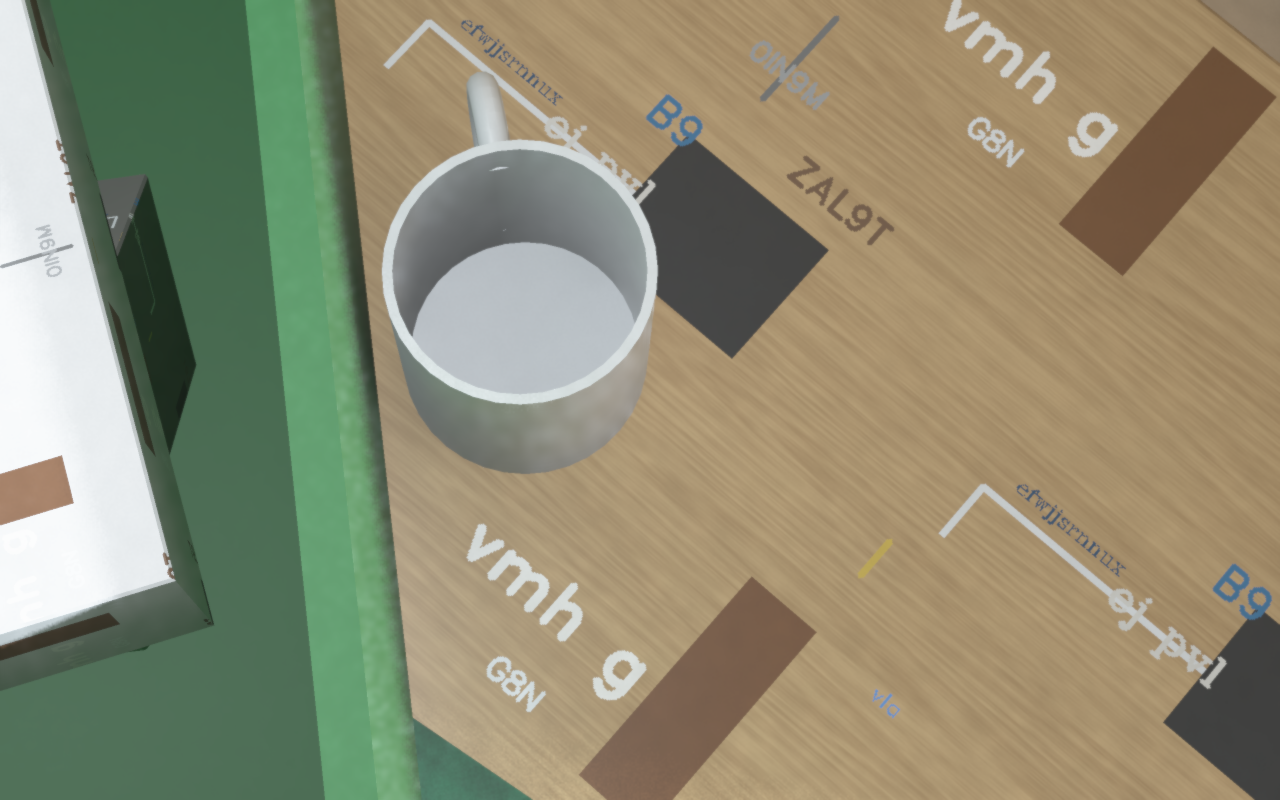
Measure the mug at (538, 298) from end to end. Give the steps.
Real span: about 8.7 cm
Edges: (393, 221), (647, 357)
Span in pixels = sqrt((647 - 393)^2 + (357 - 221)^2) = 288 px
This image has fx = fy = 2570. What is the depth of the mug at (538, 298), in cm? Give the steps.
Distance from the camera = focal length * real span / span in pixels = 2570 * 8.7 / 288 = 77.6 cm
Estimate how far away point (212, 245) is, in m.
0.854
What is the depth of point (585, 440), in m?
0.819
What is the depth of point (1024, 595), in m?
0.839
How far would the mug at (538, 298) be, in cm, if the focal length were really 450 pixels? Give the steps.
Distance from the camera = focal length * real span / span in pixels = 450 * 8.7 / 288 = 13.6 cm
